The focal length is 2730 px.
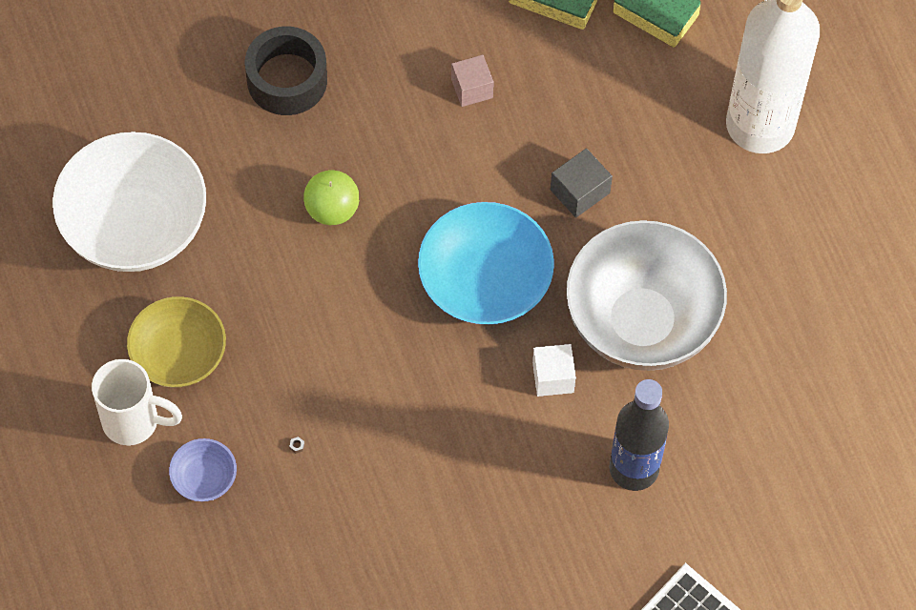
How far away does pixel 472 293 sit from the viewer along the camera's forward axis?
3345 mm

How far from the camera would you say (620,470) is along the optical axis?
3204 mm

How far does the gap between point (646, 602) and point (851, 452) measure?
1.033ft

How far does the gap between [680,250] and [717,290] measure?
71 mm

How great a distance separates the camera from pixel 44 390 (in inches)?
129.49

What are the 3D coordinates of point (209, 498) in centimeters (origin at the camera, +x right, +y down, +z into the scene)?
(-29.2, 22.7, 320.7)

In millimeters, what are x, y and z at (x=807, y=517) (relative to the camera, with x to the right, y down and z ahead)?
(414, 251, 3232)

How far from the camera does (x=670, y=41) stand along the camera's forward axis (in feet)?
11.448

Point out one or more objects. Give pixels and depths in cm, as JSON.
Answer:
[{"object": "block", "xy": [581, 182], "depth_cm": 336.1}, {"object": "bowl", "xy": [130, 201], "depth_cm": 339.3}]

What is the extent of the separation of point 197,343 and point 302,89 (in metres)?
0.354

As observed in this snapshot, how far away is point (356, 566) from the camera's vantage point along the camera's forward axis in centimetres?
320.0

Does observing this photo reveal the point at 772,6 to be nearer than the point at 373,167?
Yes

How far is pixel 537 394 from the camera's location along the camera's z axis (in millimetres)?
3287

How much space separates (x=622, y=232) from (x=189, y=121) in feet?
1.876

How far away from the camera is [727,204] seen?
3405 mm

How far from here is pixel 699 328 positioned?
10.851 ft
